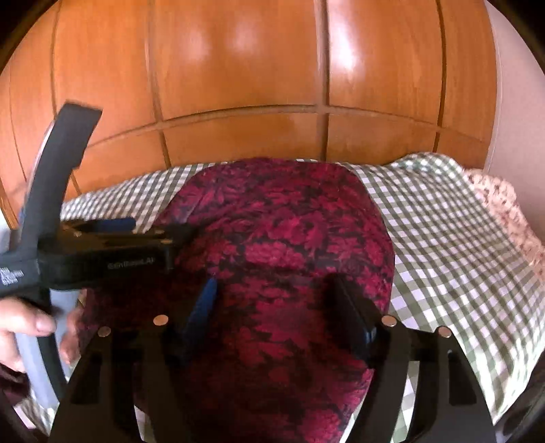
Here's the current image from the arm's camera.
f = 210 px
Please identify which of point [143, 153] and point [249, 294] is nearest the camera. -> point [249, 294]
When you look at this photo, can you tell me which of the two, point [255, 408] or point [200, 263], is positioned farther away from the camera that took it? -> point [200, 263]
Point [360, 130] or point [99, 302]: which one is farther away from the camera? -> point [360, 130]
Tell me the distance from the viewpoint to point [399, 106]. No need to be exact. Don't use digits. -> forty-eight centimetres
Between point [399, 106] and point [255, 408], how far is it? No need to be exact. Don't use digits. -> seventy-three centimetres
